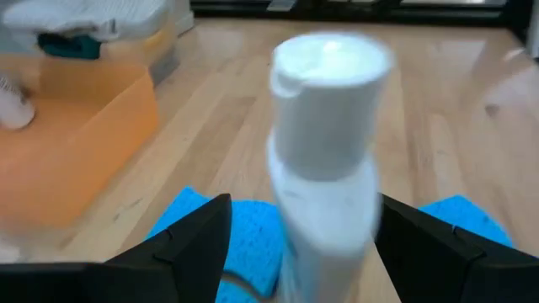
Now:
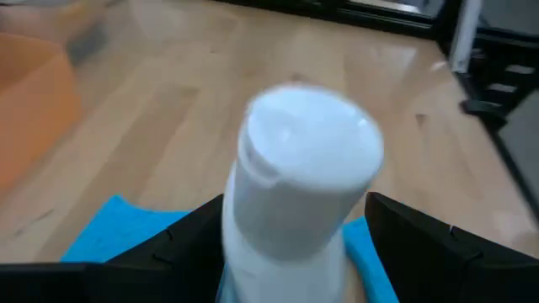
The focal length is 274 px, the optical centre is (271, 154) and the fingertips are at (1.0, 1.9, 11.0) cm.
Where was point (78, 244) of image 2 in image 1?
[156, 228]
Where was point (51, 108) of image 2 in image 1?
[137, 118]
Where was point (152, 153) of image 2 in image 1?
[217, 153]
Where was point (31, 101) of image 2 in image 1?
[123, 112]
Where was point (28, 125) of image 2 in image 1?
[121, 132]
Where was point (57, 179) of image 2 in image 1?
[142, 175]
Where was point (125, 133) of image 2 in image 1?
[194, 137]
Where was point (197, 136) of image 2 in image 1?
[256, 138]
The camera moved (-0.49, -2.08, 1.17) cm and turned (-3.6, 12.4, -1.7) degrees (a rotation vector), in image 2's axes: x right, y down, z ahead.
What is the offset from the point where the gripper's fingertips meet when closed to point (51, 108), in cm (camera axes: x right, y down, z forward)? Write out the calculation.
In image 1: (137, 118)
Lens distortion: small
With the camera's turn undone = (137, 118) rotated by (3.6, -12.4, 1.7) degrees = (53, 88)
Parallax in y = 88 − 108 = -20 px
Pixels from centre = 88 − 154 = -66 px
Depth = (focal length × move down − pixels from centre × move ahead) / parallax = (274 × (-2.08) − (-66) × 1.17) / (-20) = (-569.92 − (-77.22)) / (-20) = -492.7 / (-20) = 24.6 cm
Right of the camera ≈ -20.1 cm
Down from the camera ≈ -4.2 cm
Offset = (right, down, depth) − fingertips = (-20.1, -4.2, 24.6) − (1.0, 1.9, 11.0) = (-21.1, -6.1, 13.6) cm
Between the fingers? no
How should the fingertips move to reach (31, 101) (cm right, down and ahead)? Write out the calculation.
In image 1: (123, 112)
Lens distortion: small
With the camera's turn undone = (123, 112) rotated by (3.6, -12.4, 1.7) degrees = (34, 80)
Parallax in y = 80 − 101 = -21 px
Pixels from centre = 80 − 154 = -74 px
Depth = (focal length × move down − pixels from centre × move ahead) / parallax = (274 × (-2.08) − (-74) × 1.17) / (-21) = (-569.92 − (-86.58)) / (-21) = -483.34 / (-21) = 23.0 cm
Right of the camera ≈ -20.5 cm
Down from the camera ≈ -4.5 cm
Offset = (right, down, depth) − fingertips = (-20.5, -4.5, 23.0) − (1.0, 1.9, 11.0) = (-21.5, -6.4, 12.0) cm
Between the fingers? no
